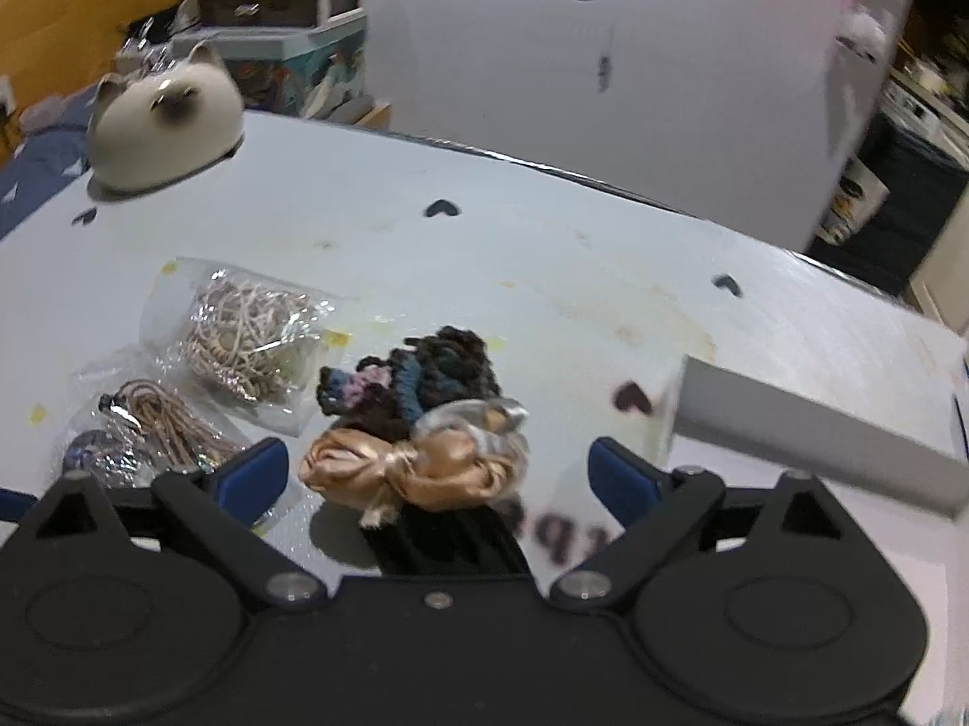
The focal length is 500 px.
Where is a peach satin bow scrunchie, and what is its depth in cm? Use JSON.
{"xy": [456, 463], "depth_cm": 19.1}
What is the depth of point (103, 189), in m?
0.435
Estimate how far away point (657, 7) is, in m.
0.781
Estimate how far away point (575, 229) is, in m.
0.417
